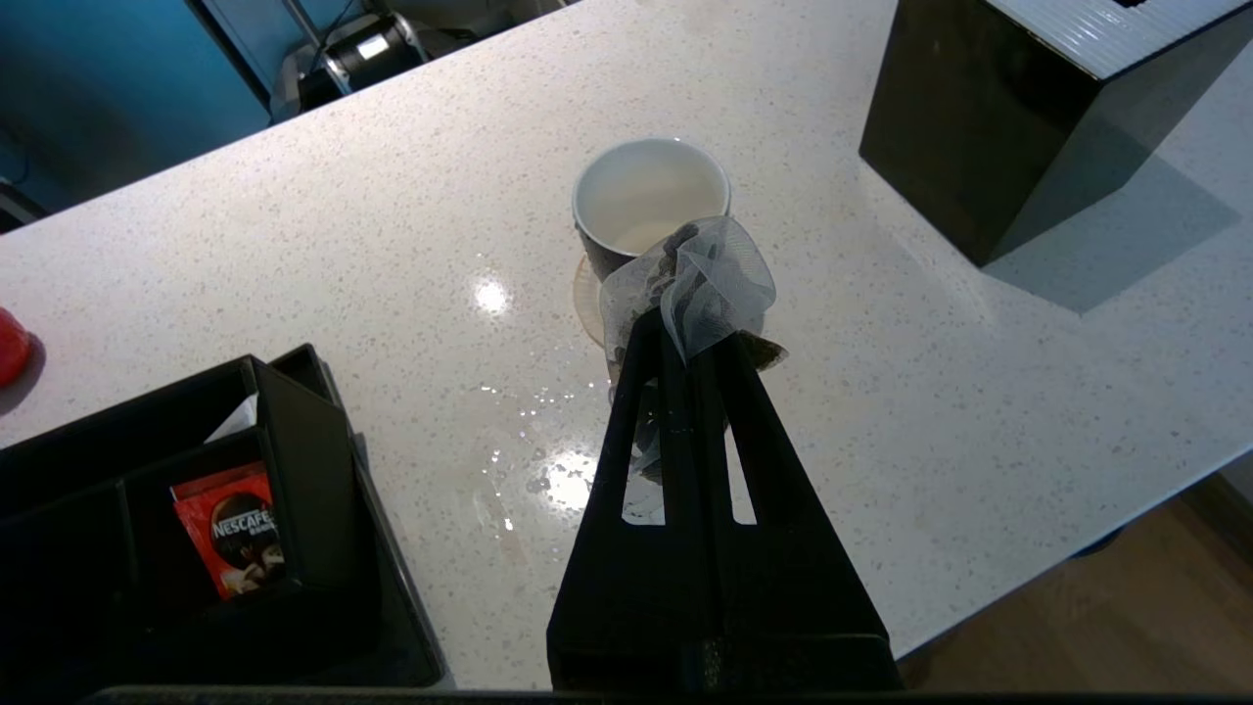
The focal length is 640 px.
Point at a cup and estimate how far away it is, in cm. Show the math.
Location: (652, 200)
Opposite edges: (578, 228), (712, 157)
Size in pixels = sqrt((712 - 578)^2 + (228 - 157)^2) = 152 px
True size: about 9.0 cm
Depth = focal length * true size / size in pixels = 640 * 9.0 / 152 = 37.9 cm
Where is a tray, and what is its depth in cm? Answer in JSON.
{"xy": [294, 548], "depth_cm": 30.5}
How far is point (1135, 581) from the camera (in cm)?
111.7
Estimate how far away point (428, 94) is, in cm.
56.6
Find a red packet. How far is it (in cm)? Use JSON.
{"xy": [230, 528], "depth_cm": 33.6}
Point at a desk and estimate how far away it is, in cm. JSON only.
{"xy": [392, 244], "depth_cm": 48.9}
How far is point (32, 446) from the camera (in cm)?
32.8
